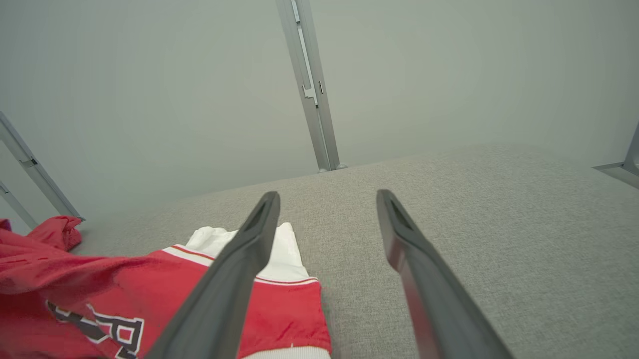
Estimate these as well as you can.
I want to know how far the point at <443, 97> is from the camera. Measure in meters.

0.702

Which one is closer up, the point at <573, 187> or the point at <376, 273>?

point at <376, 273>

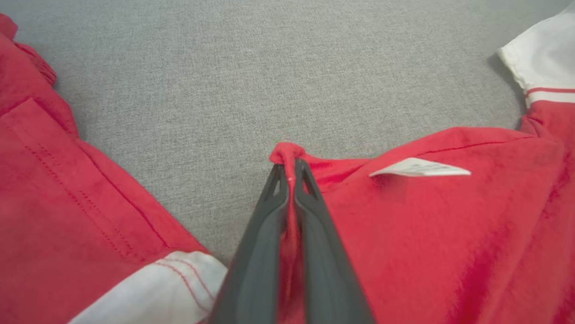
I want to know how far the point at <104, 286> is from the camera. Measure in meters.

0.084

Which one is closer up, the point at <123, 227> or the point at <431, 94>?

point at <123, 227>

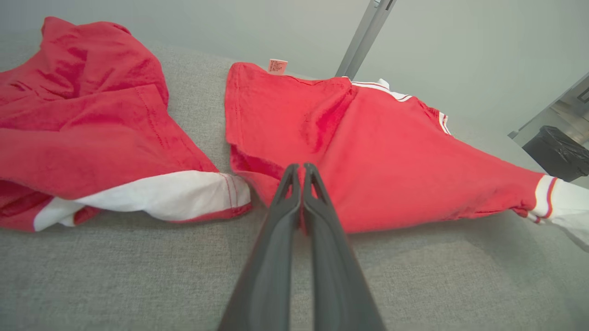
I want to know how far the point at <232, 233> is from the camera. Measure in meters.

0.177

Which one is closer up, the point at <541, 149> or the point at <435, 40>?

point at <435, 40>

